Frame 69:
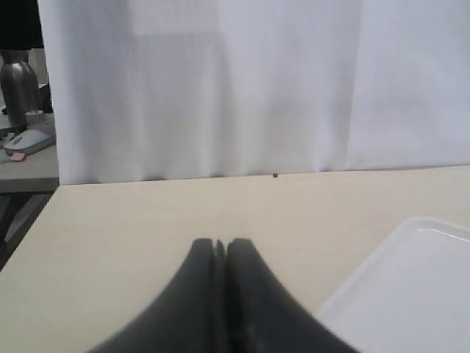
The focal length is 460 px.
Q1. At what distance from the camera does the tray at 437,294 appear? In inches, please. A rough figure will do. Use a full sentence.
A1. The tray at 437,294 is at a depth of 17 inches.

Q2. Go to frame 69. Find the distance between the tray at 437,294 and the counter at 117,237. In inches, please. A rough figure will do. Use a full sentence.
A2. The straight-line distance between the tray at 437,294 and the counter at 117,237 is 14 inches.

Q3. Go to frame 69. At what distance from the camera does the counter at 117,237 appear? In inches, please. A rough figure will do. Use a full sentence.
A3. The counter at 117,237 appears at a camera distance of 22 inches.

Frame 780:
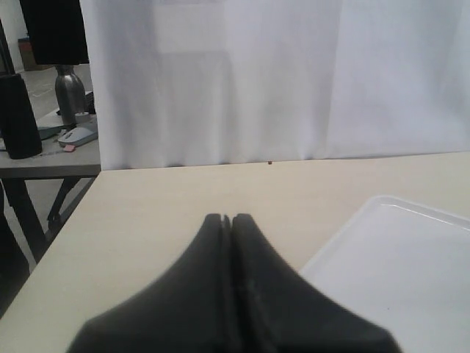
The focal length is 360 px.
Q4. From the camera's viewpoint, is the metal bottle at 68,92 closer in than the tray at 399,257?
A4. Nope

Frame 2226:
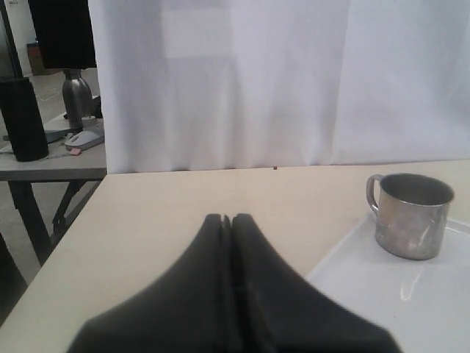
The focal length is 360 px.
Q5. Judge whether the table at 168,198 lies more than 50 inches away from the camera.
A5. Nope

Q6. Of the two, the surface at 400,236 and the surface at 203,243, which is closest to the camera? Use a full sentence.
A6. Looking at the surface at 400,236 and the surface at 203,243, the camera sits closer to the surface at 203,243.

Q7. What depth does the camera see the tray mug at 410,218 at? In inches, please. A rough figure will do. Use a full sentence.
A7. The tray mug at 410,218 sits 16 inches from the camera.

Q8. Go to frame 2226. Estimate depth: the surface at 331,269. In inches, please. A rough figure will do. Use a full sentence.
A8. The distance from the camera to the surface at 331,269 is 17 inches.

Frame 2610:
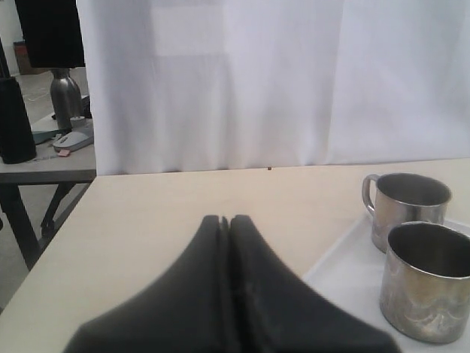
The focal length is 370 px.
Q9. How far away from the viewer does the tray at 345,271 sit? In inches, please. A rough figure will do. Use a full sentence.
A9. Seen from the camera, the tray at 345,271 lies at a depth of 17 inches.

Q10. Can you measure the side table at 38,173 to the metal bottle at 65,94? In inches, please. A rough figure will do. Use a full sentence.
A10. Measured in 3D, the distance from the side table at 38,173 to the metal bottle at 65,94 is 12 inches.

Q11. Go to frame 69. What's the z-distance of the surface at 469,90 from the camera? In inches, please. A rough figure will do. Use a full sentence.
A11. Measured from the camera, the surface at 469,90 is 26 inches away.

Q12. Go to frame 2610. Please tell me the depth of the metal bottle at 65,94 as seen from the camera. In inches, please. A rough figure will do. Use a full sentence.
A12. The z-distance from the camera to the metal bottle at 65,94 is 37 inches.

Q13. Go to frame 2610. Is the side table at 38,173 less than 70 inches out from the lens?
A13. Yep

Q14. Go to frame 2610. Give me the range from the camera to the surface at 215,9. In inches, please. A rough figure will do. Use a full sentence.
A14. The surface at 215,9 appears at a camera distance of 22 inches.

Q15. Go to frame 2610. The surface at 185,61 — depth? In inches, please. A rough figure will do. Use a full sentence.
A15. The depth at the surface at 185,61 is 24 inches.

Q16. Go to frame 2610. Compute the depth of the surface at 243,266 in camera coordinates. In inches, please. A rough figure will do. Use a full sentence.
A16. The z-distance from the camera to the surface at 243,266 is 3 inches.

